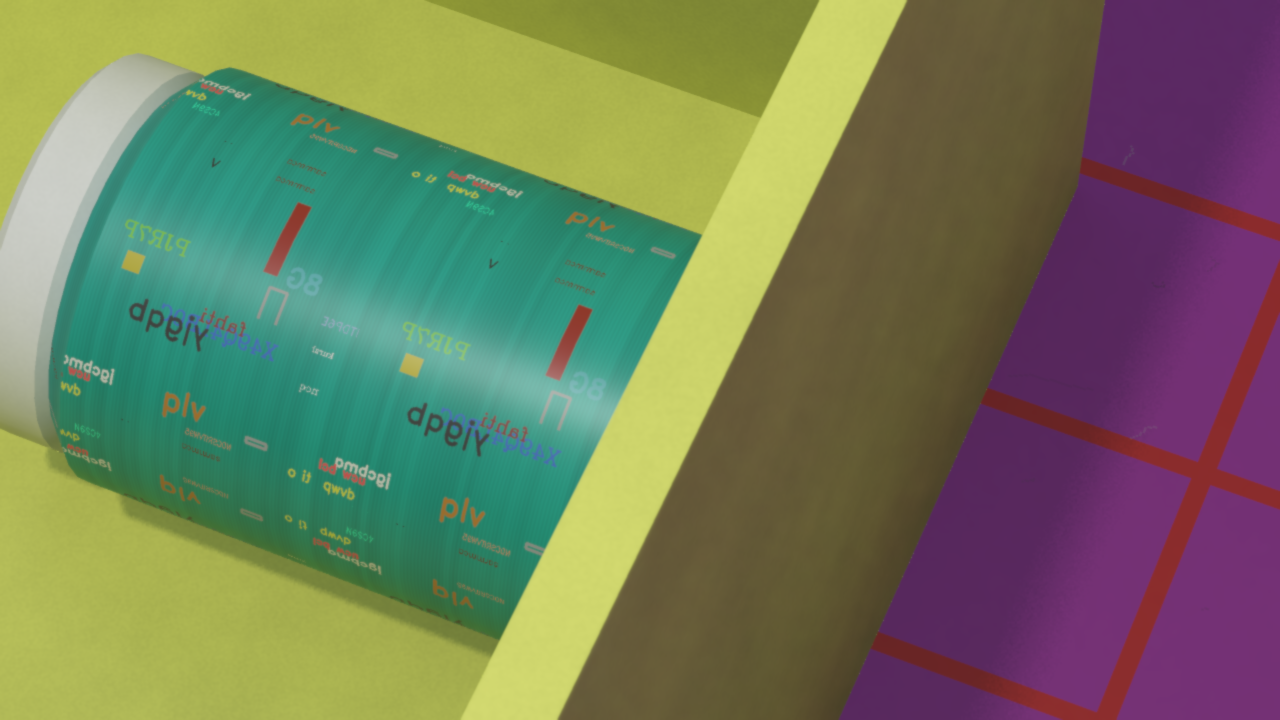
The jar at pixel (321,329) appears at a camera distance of 71.1 cm.
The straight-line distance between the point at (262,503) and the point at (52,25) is 15.8 cm.
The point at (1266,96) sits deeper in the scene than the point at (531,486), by 12.8 cm.
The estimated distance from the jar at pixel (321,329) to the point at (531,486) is 4.7 cm.
